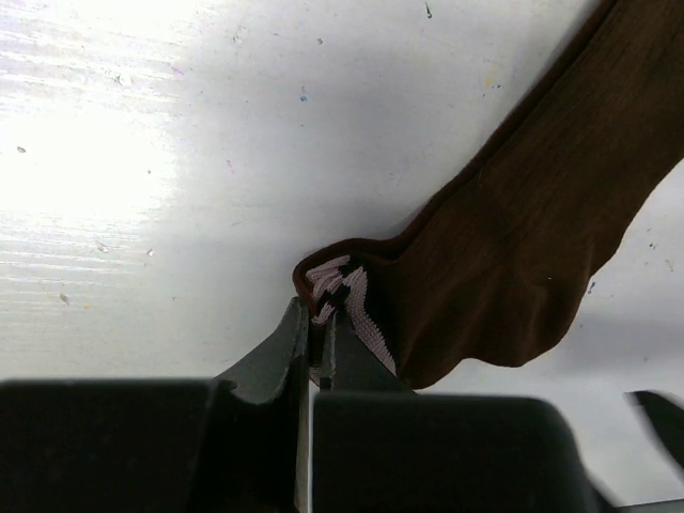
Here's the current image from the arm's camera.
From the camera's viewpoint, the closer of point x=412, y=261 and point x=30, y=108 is point x=30, y=108.
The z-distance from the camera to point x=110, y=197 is 5.2 inches.
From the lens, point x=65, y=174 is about 5.0 inches away.
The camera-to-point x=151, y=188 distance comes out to 5.3 inches.
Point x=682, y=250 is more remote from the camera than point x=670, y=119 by 1.6 inches.
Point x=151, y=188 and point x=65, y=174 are 1.0 inches apart.
